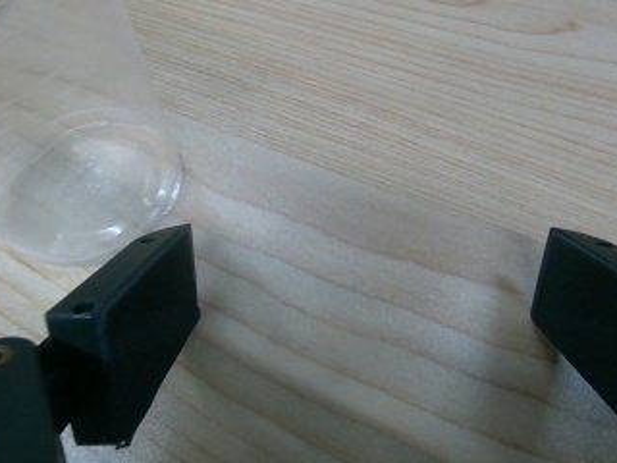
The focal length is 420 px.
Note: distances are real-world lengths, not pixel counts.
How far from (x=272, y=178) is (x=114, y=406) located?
7.2 cm

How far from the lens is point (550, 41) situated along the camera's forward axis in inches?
5.54

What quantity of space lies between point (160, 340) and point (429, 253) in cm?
6.6

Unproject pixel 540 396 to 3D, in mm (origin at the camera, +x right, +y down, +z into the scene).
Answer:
(51, 36, 89)

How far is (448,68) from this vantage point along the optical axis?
136 mm

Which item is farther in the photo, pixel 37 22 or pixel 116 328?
pixel 37 22

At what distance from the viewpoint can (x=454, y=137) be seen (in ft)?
0.403

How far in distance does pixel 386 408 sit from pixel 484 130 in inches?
3.33

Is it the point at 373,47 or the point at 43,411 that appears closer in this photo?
the point at 43,411

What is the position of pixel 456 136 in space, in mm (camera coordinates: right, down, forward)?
(44, -28, 123)

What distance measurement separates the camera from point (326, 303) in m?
0.101

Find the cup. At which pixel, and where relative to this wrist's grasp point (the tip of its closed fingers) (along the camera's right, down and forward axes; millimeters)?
(97, 182), offset (-73, -20, 9)

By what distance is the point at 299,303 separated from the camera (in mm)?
101

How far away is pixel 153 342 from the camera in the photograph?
72 millimetres

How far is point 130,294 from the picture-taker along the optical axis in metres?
0.065

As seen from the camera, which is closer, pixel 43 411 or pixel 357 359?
pixel 43 411

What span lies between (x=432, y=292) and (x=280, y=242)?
0.132 feet

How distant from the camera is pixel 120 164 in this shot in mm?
123
